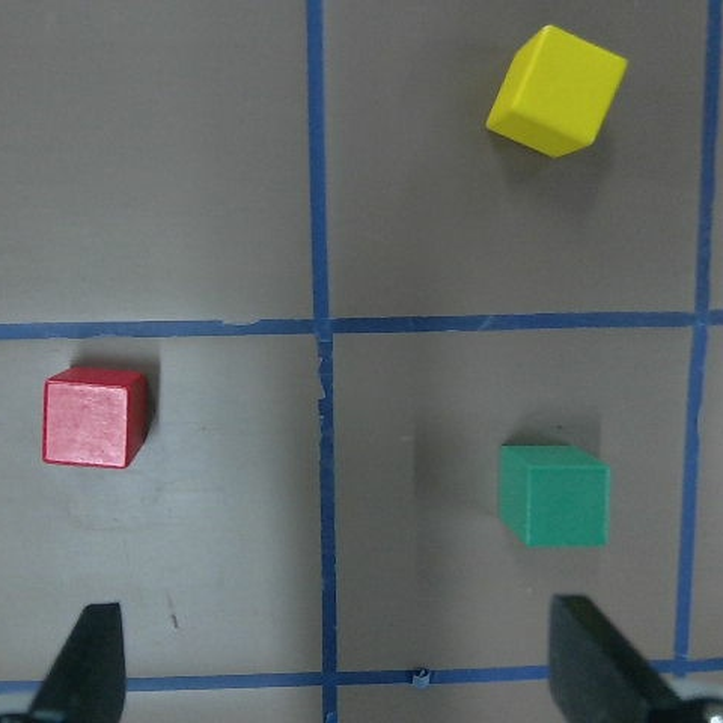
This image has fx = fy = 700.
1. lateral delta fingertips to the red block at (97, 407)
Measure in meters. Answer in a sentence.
To be in line with the red block at (97, 407), the fingertips should slide 0.115 meters left.
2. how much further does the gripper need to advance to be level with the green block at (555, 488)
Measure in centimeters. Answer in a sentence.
Looking down the gripper's axis, the fingertips are behind the green block at (555, 488) by 24.3 centimeters.
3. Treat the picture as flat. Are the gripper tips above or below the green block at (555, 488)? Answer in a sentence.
In the picture, the gripper tips are below the green block at (555, 488).
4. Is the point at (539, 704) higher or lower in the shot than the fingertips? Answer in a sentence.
The point at (539, 704) is lower in the shot.
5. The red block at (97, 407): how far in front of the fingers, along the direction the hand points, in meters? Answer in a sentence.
Projected onto the approach axis, the distance from the fingertips to the red block at (97, 407) comes to 0.234 meters.
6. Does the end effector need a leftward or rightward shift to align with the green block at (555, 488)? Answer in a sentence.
Aligning the TCP with the green block at (555, 488) requires a shift to the right.
